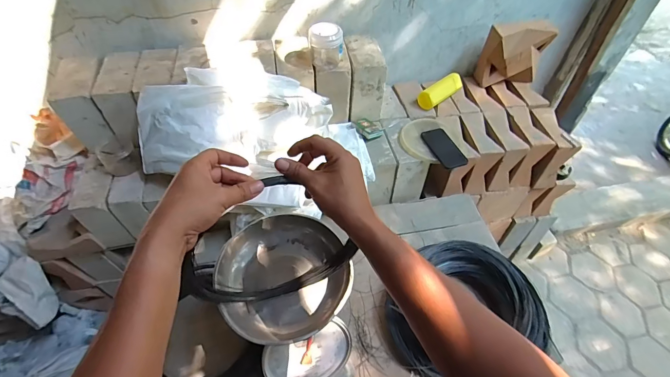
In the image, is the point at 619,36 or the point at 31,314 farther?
the point at 619,36

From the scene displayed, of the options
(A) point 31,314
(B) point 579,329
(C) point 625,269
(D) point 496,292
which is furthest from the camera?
(C) point 625,269

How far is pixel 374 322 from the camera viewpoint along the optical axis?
0.85 metres

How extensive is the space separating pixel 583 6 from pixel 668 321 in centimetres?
148.5

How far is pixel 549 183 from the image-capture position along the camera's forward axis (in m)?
1.23

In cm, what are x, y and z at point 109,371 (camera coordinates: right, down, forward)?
(-18.6, 15.1, 28.1)

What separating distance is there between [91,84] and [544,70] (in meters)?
1.59

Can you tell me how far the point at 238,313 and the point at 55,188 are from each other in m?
0.83

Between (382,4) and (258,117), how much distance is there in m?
0.57

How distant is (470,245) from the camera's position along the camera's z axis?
2.822 ft

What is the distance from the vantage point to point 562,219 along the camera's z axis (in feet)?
5.95

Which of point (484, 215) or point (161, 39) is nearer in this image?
point (161, 39)

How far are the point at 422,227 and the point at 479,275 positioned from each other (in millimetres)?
221

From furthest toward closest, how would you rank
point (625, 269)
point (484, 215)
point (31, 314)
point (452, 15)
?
point (625, 269) → point (484, 215) → point (452, 15) → point (31, 314)

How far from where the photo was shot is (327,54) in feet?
3.12

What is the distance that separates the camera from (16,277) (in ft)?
3.16

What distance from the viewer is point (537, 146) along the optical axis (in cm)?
106.6

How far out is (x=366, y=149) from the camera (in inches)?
40.48

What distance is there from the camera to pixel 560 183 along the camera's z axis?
1.25 metres

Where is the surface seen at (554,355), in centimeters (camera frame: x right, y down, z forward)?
(48.8, 37.2, 75.7)

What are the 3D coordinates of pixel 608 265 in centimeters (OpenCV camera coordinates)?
(140.2, 39.3, 174.5)

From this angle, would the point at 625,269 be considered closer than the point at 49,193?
No

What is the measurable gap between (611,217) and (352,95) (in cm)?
175.0
